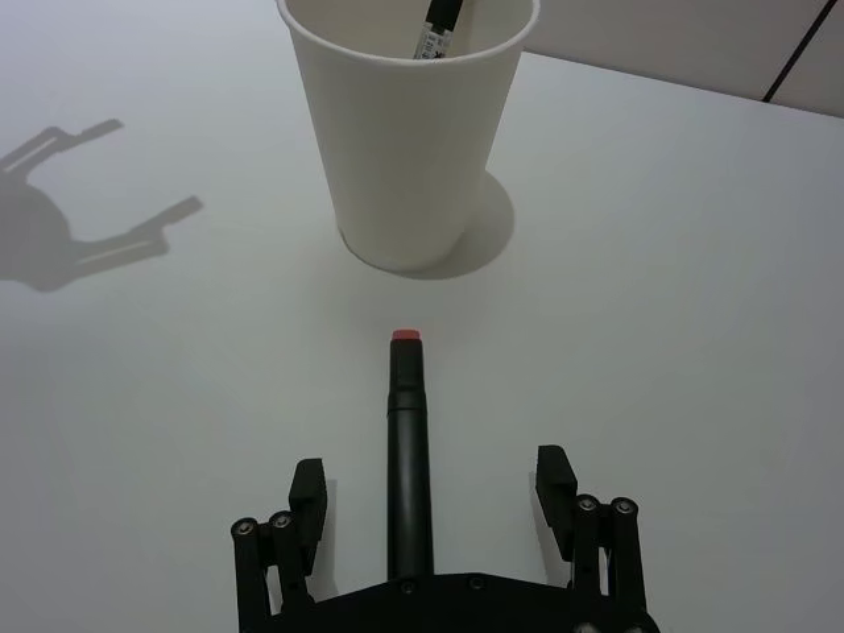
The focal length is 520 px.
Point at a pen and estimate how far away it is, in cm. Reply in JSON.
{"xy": [409, 487], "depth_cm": 18.1}
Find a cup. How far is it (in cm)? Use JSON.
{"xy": [405, 125], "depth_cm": 17.6}
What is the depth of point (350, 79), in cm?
16.3
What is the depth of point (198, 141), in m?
0.295
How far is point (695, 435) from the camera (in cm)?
21.7
